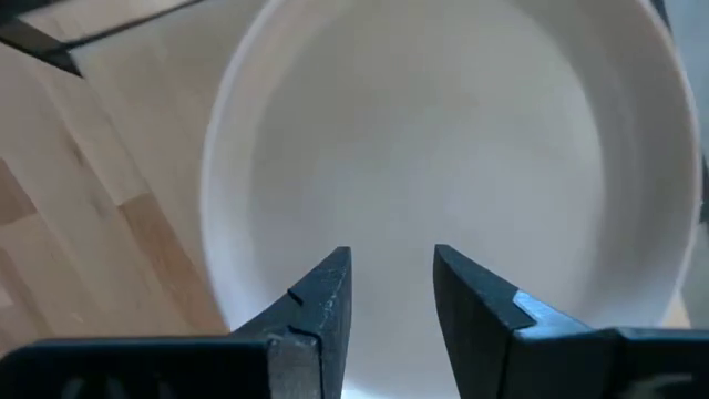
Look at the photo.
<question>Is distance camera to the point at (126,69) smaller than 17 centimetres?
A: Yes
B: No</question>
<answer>B</answer>
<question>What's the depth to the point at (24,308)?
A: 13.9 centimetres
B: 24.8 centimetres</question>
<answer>B</answer>
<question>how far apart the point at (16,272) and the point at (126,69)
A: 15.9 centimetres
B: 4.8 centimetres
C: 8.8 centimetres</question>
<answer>A</answer>
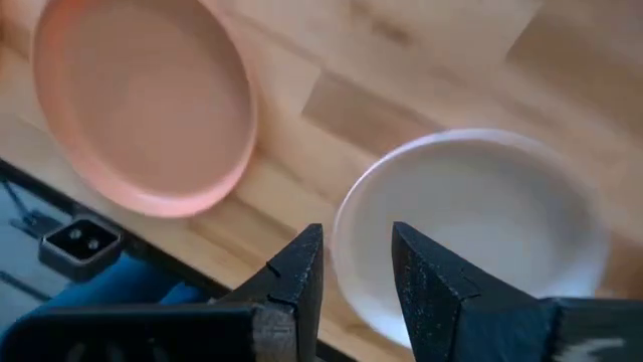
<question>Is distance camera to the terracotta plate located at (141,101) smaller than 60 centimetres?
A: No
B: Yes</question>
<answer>B</answer>
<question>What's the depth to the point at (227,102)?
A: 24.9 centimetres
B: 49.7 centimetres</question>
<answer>A</answer>
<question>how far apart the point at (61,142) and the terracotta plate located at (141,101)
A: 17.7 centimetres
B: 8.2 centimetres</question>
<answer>B</answer>
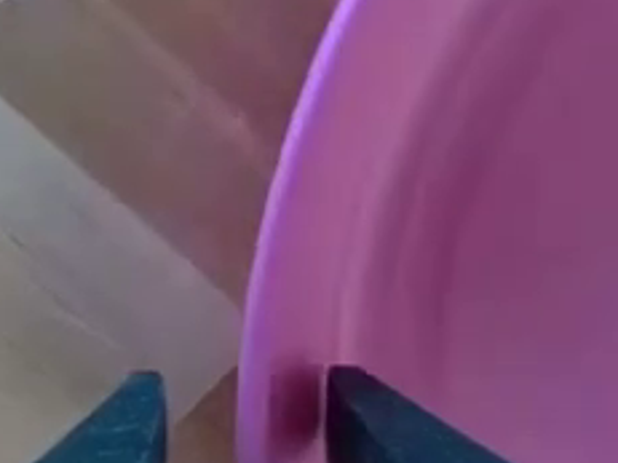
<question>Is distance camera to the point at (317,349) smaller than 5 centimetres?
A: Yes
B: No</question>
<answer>B</answer>
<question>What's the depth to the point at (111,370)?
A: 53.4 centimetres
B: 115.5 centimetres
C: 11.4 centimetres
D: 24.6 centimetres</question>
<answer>C</answer>
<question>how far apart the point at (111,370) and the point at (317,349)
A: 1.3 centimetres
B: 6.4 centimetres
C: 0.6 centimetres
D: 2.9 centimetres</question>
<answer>D</answer>
